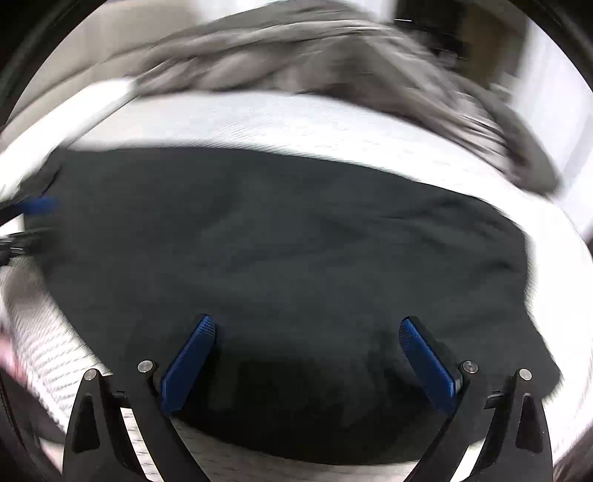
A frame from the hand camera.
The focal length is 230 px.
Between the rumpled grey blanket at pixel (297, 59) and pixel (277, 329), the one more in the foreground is pixel (277, 329).
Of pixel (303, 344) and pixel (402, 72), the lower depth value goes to pixel (303, 344).
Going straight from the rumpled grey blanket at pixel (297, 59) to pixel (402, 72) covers 28 cm.
